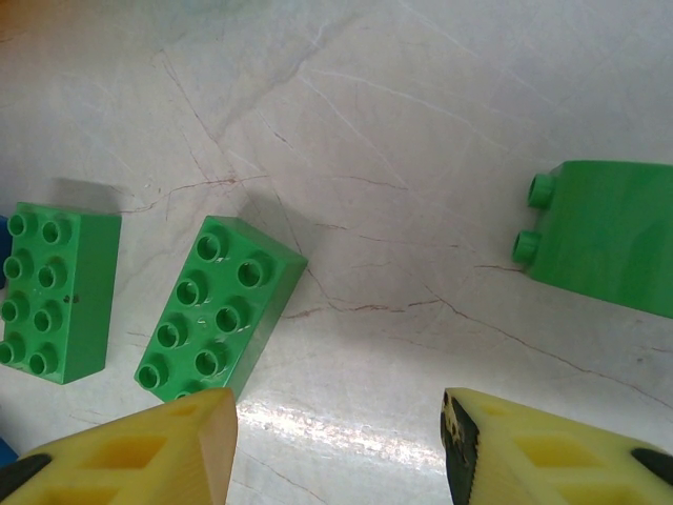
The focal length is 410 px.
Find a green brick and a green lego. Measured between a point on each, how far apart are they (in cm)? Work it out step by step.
Green brick: at (599, 242), depth: about 9.4 cm
Green lego: at (239, 276), depth: about 12.3 cm
Difference across the image: about 8.9 cm
Depth difference = 12.3 - 9.4 = 2.9 cm
Straight-line distance = sqrt(difference across the image^2 + depth difference^2) = sqrt(8.9^2 + 2.9^2) = 9.4 cm
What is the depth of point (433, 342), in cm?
13.1
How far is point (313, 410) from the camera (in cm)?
14.3
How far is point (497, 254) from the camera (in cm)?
12.4
